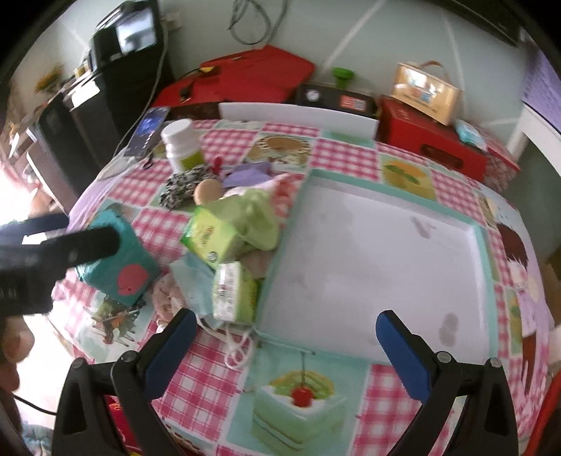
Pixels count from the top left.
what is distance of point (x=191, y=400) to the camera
~0.165 meters
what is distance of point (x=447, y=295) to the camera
~0.219 meters
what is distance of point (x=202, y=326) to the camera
~0.196 meters
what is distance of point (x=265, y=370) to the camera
~0.191 meters
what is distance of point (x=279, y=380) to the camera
~0.184 meters
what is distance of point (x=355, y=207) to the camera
~0.290 meters
